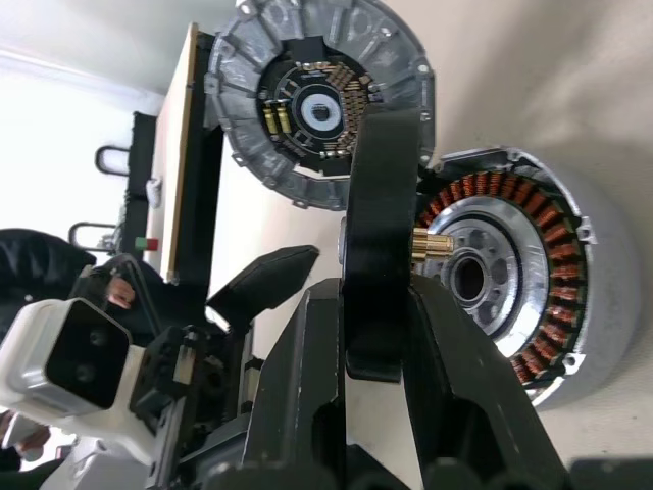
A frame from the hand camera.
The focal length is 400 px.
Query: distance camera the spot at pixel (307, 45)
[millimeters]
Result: 144 mm
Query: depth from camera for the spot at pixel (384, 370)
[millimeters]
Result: 91 mm
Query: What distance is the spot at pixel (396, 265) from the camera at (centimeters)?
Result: 8.5 cm
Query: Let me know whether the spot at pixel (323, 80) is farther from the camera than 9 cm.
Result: Yes
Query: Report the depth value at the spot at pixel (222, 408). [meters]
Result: 0.193 m
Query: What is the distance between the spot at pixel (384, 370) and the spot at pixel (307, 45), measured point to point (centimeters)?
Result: 11.5 cm
